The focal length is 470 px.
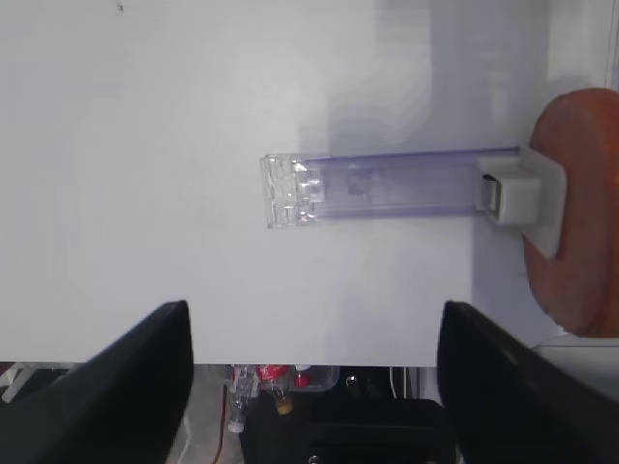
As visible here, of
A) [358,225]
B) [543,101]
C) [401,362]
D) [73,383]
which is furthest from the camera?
[401,362]

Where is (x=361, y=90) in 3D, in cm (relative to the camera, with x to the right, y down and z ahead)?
(2.5, -5.9, 23.2)

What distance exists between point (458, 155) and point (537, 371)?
0.166 m

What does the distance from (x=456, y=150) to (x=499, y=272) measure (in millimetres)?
71

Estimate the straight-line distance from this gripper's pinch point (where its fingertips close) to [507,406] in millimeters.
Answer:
51

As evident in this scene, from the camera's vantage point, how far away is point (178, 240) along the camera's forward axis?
0.272 m

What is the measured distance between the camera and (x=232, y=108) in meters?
0.243

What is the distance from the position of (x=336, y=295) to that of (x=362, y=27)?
14.3cm

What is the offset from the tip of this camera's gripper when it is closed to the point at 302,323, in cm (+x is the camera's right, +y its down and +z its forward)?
(-0.6, 3.8, 15.9)

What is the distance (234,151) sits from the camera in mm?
250

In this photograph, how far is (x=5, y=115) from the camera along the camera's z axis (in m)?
0.259

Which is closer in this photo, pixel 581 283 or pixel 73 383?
pixel 73 383

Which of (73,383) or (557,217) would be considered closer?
(73,383)

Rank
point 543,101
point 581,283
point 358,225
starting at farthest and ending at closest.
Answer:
point 358,225 → point 543,101 → point 581,283

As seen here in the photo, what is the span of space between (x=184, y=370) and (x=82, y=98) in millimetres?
190

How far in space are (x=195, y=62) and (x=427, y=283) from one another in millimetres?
168

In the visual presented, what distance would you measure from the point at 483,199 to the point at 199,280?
0.163m

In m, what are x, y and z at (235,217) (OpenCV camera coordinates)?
(-0.042, 0.003, 0.263)

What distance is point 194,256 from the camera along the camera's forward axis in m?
0.274

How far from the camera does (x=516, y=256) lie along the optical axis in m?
0.250

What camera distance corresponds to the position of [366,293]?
26.8cm

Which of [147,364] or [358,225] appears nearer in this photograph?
[147,364]

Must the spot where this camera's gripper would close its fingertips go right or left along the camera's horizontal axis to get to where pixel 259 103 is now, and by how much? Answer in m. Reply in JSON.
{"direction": "left", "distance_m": 0.027}

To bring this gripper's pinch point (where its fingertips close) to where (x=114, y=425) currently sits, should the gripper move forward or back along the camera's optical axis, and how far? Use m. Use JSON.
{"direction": "back", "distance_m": 0.042}

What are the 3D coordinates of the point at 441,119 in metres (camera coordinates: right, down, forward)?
(0.064, -0.045, 0.232)

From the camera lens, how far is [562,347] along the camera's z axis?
0.872 feet

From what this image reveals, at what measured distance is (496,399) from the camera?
0.087 meters
